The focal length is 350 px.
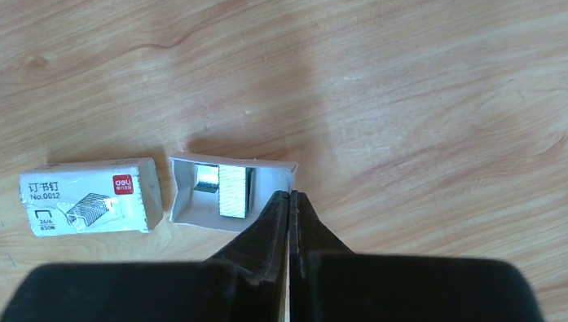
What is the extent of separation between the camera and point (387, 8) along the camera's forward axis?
0.467 ft

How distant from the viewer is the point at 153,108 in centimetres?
15.8

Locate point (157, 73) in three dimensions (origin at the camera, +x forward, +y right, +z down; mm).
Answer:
(153, -55, -38)

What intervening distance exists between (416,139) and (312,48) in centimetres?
6.2

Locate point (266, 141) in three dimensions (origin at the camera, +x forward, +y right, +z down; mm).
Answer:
(160, -8, -9)

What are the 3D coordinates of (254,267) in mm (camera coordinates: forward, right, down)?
(73, -6, 22)

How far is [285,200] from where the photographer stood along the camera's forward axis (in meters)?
0.131

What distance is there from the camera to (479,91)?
5.92 inches

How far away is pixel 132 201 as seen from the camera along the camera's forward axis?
15.0cm

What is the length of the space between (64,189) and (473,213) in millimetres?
187

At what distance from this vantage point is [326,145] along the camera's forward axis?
0.160 m

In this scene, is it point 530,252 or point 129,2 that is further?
point 530,252

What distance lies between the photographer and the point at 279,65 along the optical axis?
151mm

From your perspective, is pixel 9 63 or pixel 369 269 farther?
pixel 9 63

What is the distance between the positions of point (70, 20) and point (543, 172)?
0.728 ft

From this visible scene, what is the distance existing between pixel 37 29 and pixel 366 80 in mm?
144

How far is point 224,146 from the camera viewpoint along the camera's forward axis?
16.2cm

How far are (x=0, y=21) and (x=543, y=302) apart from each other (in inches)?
11.46

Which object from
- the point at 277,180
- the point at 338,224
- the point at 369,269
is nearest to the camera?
the point at 369,269

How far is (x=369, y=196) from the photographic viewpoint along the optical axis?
0.545 ft

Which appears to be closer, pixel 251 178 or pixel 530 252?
pixel 251 178

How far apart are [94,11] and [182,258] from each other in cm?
12.1

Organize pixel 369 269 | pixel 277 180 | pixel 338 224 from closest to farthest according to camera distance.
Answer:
pixel 369 269, pixel 277 180, pixel 338 224
